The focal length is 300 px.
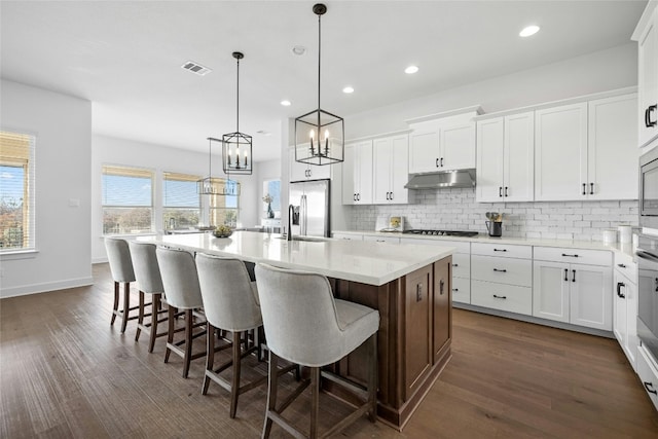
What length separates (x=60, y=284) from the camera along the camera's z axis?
14.9ft

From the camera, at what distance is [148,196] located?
24.9 feet

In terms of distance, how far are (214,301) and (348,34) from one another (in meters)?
2.74

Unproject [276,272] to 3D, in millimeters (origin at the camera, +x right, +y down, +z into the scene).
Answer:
(-242, 245, 1351)

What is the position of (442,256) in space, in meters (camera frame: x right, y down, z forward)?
(0.80, 0.26, 2.09)

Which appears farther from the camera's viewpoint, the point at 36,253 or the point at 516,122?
the point at 36,253

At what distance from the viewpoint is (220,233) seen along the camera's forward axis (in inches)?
126

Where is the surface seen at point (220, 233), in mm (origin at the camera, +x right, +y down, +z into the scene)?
(-1174, 156, 3193)

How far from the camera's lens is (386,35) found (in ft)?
9.64

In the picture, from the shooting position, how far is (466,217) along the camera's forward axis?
417 centimetres

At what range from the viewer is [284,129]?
5.67 metres

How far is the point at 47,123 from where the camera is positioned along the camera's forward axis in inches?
174

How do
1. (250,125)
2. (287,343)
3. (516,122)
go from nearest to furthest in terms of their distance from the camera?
(287,343)
(516,122)
(250,125)

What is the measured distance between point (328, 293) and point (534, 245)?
9.18ft

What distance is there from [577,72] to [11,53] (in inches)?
255

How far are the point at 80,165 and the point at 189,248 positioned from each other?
12.4 ft

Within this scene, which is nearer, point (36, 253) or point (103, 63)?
point (103, 63)

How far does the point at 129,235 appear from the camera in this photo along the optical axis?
7.16m

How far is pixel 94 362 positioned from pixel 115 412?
84cm

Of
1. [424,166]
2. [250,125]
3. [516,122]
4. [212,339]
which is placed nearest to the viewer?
[212,339]

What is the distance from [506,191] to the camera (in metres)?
3.60

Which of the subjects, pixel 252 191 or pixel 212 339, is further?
pixel 252 191

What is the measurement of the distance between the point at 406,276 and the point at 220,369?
144 centimetres
